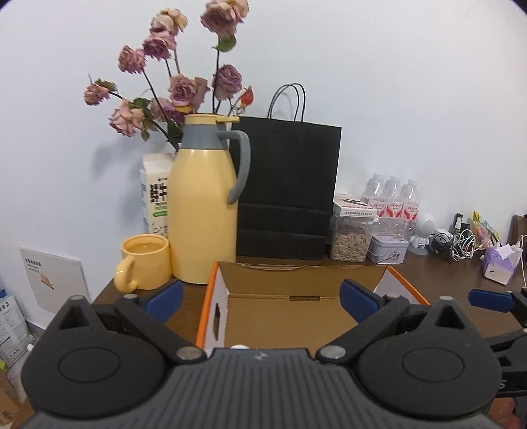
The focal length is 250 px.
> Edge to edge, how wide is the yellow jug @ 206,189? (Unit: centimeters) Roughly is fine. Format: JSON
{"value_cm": 13}
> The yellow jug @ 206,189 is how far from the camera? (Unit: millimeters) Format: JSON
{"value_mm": 406}
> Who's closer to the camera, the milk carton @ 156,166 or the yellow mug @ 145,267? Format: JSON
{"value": "yellow mug"}
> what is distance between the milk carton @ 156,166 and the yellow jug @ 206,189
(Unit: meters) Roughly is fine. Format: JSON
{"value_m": 0.16}
